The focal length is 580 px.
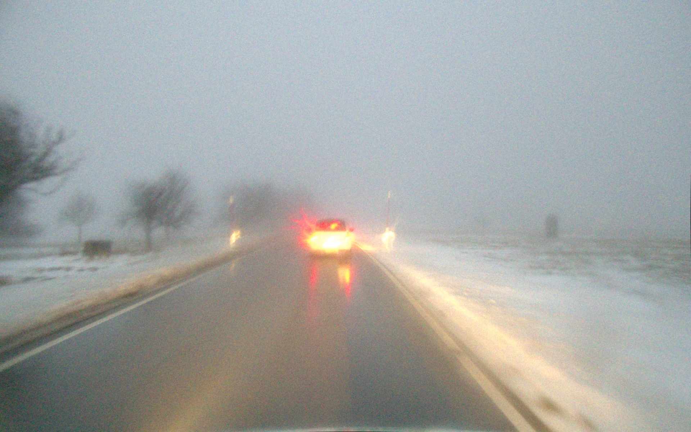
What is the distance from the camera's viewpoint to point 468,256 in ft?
77.6

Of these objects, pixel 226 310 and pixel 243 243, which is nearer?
pixel 226 310

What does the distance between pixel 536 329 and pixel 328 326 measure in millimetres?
2742

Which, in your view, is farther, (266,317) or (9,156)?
(9,156)

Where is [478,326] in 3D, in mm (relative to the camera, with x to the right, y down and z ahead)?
(1764, 1503, 8030)

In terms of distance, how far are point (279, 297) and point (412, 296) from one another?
2.45m

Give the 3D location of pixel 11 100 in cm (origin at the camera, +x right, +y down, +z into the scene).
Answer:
(-791, -249, 1352)

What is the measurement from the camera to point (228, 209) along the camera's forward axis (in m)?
25.2

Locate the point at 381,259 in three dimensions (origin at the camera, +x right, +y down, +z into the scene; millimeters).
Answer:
(1073, 1579, 20732)

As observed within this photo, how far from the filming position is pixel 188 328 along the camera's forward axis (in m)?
7.87

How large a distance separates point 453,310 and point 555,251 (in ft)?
65.1

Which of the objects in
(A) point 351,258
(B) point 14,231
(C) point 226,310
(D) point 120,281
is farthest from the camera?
(A) point 351,258

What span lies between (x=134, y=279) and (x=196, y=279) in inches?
67.0

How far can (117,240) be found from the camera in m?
22.5

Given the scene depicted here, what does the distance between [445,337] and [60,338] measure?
477cm

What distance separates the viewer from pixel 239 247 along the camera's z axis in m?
25.2

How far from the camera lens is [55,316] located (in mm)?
8172

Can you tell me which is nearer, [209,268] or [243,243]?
[209,268]

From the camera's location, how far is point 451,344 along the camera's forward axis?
693 centimetres

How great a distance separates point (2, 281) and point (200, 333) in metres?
8.46

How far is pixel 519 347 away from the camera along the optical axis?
22.4 ft

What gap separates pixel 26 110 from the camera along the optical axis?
45.5ft

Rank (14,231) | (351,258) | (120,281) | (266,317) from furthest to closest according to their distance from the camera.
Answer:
(351,258) > (14,231) > (120,281) > (266,317)
